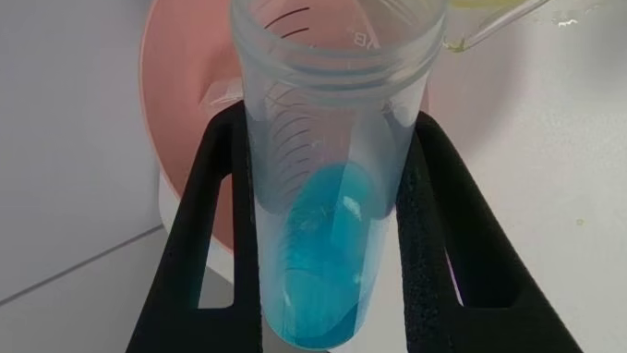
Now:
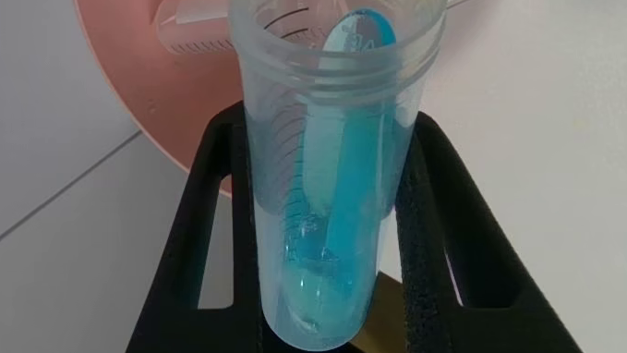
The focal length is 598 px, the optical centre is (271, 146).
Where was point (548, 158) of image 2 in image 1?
[557, 258]
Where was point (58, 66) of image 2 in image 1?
[102, 141]
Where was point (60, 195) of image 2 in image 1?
[73, 271]
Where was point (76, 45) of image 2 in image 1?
[121, 127]
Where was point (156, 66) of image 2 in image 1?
[198, 141]
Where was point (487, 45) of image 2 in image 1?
[502, 145]
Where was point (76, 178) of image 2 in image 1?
[91, 258]
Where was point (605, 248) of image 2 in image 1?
out of view
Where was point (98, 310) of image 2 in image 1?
out of view
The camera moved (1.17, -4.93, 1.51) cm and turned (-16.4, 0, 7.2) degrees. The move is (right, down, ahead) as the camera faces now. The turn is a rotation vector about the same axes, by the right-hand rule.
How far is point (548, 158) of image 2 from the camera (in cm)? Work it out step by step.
Same point in image 1: (557, 258)
Lens distortion: small
With the camera's turn undone = (557, 258) rotated by (16.4, 0, -7.2) degrees = (557, 49)
Shift in y = 49 − 158 = -109 px
Pixels from centre = 49 − 146 = -97 px
Depth = (focal length × move down − pixels from centre × move ahead) / shift = (598 × (-4.93) − (-97) × 1.51) / (-109) = (-2948.14 − (-146.47)) / (-109) = -2801.67 / (-109) = 25.7 cm
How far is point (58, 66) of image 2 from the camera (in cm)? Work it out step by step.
Same point in image 1: (102, 141)
Lens distortion: small
With the camera's turn undone = (102, 141) rotated by (16.4, 0, -7.2) degrees = (85, -12)
Shift in y = -12 − 66 = -78 px
Pixels from centre = -12 − 146 = -158 px
Depth = (focal length × move down − pixels from centre × move ahead) / shift = (598 × (-4.93) − (-158) × 1.51) / (-78) = (-2948.14 − (-238.58)) / (-78) = -2709.56 / (-78) = 34.7 cm
